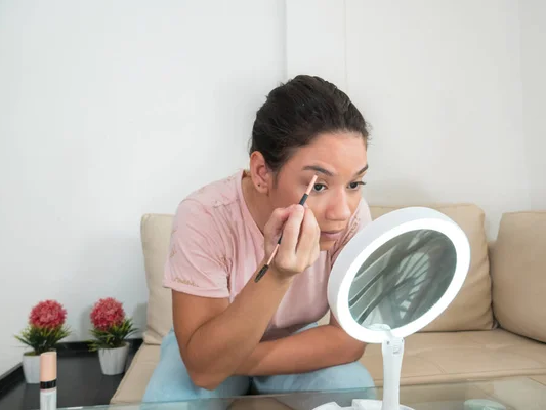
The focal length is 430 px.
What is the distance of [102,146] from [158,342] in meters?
0.73

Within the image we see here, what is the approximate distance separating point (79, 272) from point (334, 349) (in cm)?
109

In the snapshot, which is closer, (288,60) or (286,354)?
(286,354)

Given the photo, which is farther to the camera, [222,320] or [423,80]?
[423,80]

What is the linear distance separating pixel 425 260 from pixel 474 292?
3.06 ft

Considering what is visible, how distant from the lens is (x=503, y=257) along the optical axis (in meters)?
1.34

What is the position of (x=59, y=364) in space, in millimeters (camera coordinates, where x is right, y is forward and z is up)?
(-688, 1415, -515)

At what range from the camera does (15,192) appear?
1.53 m

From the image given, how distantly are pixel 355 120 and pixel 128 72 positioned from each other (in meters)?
1.15

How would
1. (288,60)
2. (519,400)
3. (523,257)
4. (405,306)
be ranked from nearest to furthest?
(405,306)
(519,400)
(523,257)
(288,60)

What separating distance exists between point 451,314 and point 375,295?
36.5 inches

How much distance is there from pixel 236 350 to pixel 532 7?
68.1 inches

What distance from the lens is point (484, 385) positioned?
728 millimetres

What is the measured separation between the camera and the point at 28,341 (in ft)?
4.42

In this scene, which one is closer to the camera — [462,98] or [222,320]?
[222,320]

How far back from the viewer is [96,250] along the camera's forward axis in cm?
155

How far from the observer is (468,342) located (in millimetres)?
1237

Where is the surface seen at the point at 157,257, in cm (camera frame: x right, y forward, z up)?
(-35, 133, -16)

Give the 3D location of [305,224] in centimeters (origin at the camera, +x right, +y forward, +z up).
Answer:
(4, 54, -3)

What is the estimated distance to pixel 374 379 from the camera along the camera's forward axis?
101 cm

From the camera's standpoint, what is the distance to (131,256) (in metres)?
1.56

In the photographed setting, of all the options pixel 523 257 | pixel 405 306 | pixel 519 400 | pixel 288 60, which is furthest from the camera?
pixel 288 60

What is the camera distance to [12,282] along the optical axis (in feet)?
4.99
